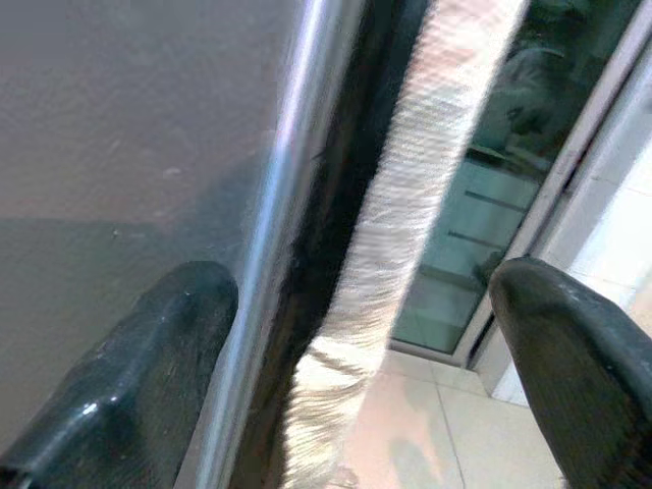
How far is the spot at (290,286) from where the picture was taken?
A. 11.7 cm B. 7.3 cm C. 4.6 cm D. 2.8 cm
A
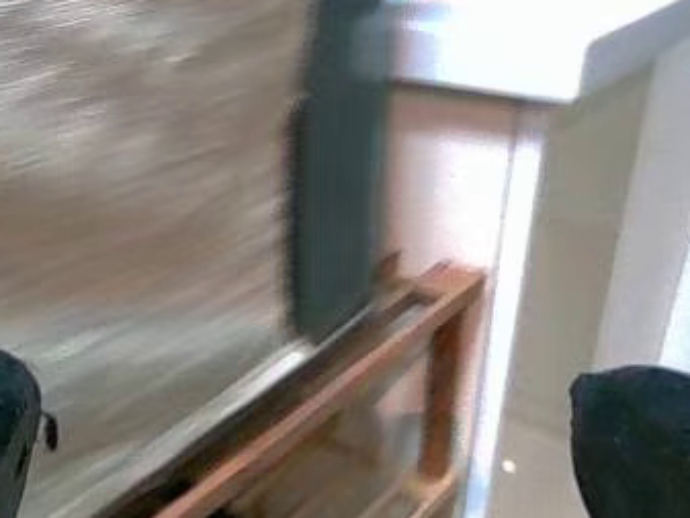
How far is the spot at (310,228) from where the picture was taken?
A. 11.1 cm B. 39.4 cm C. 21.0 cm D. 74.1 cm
B
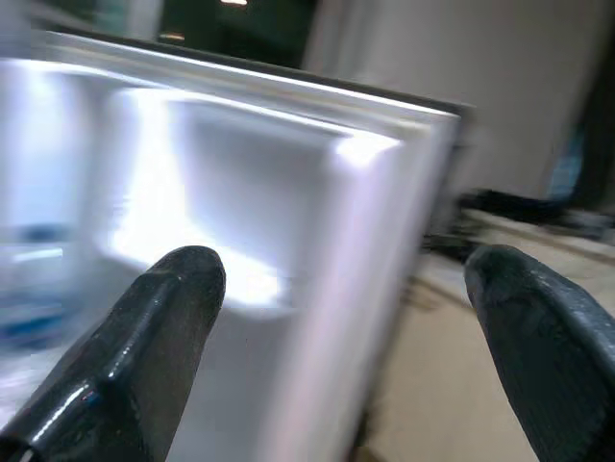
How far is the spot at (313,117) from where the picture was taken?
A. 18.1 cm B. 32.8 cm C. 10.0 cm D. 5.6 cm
B
